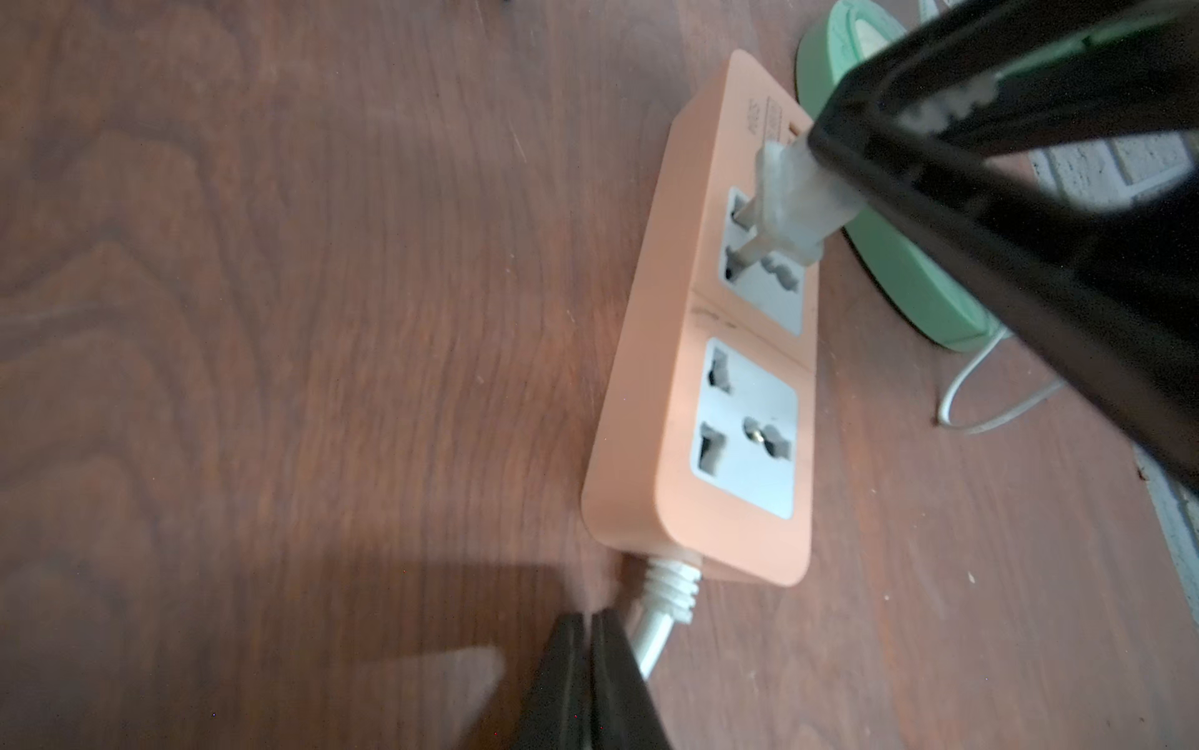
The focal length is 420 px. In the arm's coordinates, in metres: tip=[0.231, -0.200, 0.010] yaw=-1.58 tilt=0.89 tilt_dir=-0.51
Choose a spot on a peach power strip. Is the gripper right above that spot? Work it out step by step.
Peach power strip: pixel (675, 389)
Where the gripper would land: (584, 614)
Offset right in the picture ≈ 0.006 m
Offset up in the picture ≈ 0.045 m
Picture right, in the arm's axes = (cos(yaw), sin(yaw)) = (cos(-1.58), sin(-1.58)) = (-0.009, -1.000)
Picture up, in the arm's axes = (-sin(yaw), cos(yaw)) = (1.000, -0.009)
Move = offset right * picture right + offset up * picture up = 0.006 * (-0.009, -1.000) + 0.045 * (1.000, -0.009) = (0.045, -0.006) m
Target = tip + move = (0.231, -0.200) + (0.045, -0.006) = (0.276, -0.206) m
Distance to move = sqrt(0.045^2 + (-0.006)^2) = 0.045 m
Lined up (within 0.02 m)? 0.045 >= 0.02, so no
